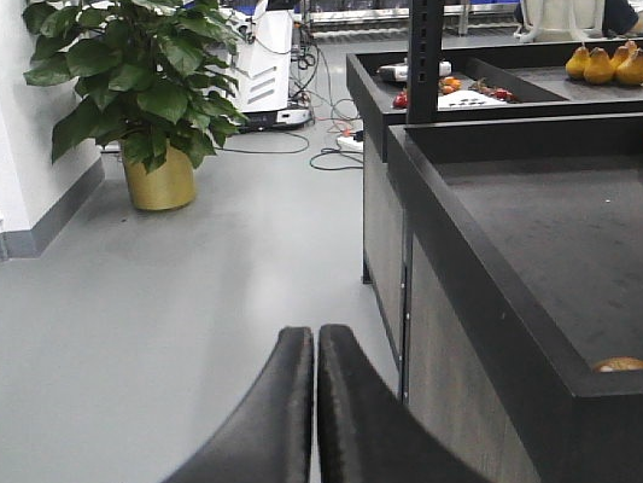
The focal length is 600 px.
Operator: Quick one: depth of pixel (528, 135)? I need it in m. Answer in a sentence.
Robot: The camera sees pixel (528, 135) at a depth of 1.109 m.
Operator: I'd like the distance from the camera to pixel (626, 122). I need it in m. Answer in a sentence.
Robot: Along the camera's viewing axis, pixel (626, 122) is 1.106 m out.
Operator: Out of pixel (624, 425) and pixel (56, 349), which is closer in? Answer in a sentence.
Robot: Out of pixel (624, 425) and pixel (56, 349), closest to the camera is pixel (624, 425).
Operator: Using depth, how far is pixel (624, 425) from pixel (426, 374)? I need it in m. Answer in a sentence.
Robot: As the crow flies, pixel (624, 425) to pixel (426, 374) is 0.717 m.
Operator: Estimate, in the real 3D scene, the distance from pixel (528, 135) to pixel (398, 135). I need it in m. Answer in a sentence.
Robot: The segment joining pixel (528, 135) and pixel (398, 135) has a length of 0.260 m.
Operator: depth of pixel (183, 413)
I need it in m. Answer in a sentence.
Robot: Seen from the camera, pixel (183, 413) lies at a depth of 1.490 m.
